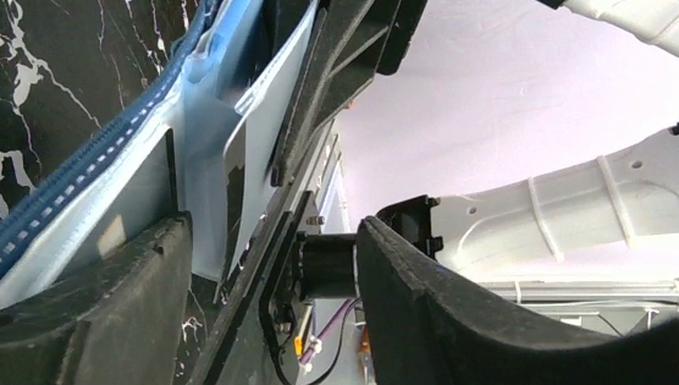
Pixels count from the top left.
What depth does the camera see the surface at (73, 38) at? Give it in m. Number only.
0.211

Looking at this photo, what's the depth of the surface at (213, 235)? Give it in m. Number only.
0.158

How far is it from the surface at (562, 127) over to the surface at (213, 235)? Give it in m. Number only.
0.657

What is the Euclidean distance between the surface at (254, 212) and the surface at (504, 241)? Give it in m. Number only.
0.310

